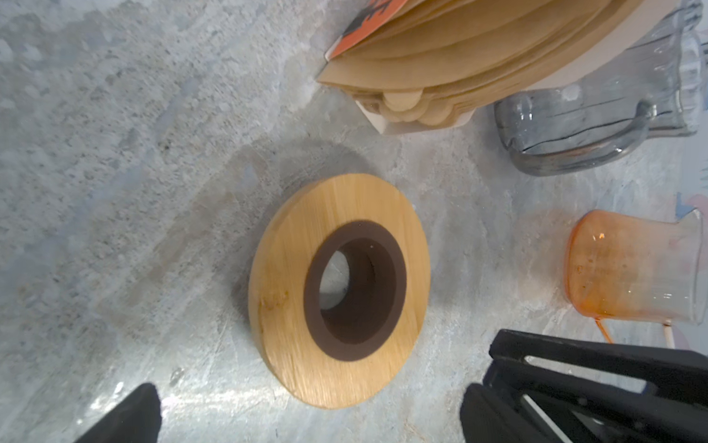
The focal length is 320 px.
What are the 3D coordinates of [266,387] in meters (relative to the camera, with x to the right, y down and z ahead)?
(-0.043, 0.075, 0.150)

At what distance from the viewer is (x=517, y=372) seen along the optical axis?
5.93 inches

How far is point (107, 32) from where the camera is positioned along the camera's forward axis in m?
0.102

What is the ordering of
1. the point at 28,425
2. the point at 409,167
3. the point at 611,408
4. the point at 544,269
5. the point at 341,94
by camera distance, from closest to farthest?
the point at 28,425
the point at 611,408
the point at 341,94
the point at 409,167
the point at 544,269

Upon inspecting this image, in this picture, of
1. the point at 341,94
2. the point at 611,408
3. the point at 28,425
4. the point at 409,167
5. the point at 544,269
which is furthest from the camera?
the point at 544,269

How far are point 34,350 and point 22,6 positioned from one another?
0.105 meters

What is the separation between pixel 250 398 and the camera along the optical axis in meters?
0.144

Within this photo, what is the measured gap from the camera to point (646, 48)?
0.191 m

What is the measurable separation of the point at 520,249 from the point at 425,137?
0.493 feet

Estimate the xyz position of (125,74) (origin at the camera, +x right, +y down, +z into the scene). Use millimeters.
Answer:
(-84, -51, 106)

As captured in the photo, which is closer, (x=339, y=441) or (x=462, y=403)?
(x=462, y=403)

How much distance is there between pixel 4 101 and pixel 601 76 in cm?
28.4

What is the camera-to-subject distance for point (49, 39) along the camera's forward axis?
0.301 feet

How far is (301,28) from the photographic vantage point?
0.494 feet

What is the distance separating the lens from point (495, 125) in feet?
0.863

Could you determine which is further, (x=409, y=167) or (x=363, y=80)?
(x=409, y=167)

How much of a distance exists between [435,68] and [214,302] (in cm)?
14.0

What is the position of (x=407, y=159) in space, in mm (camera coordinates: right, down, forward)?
(31, -36, 203)

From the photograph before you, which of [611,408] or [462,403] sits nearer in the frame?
[462,403]

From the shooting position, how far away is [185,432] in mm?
126

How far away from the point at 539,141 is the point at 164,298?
23.6 cm

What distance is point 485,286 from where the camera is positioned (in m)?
0.267

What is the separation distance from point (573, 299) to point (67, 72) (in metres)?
0.414
